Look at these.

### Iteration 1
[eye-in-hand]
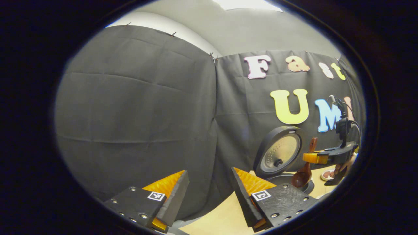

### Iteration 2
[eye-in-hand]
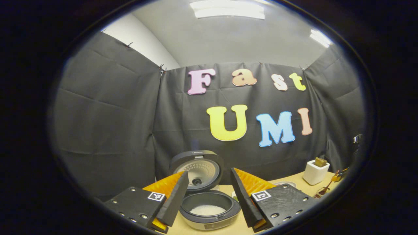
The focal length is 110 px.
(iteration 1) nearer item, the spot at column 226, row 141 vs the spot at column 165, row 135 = spot at column 165, row 135
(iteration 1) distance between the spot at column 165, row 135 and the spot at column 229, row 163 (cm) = 64.6
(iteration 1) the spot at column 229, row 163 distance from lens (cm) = 87.6
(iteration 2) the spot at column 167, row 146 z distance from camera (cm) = 85.6
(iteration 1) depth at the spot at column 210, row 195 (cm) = 81.8
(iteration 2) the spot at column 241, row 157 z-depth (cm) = 75.0
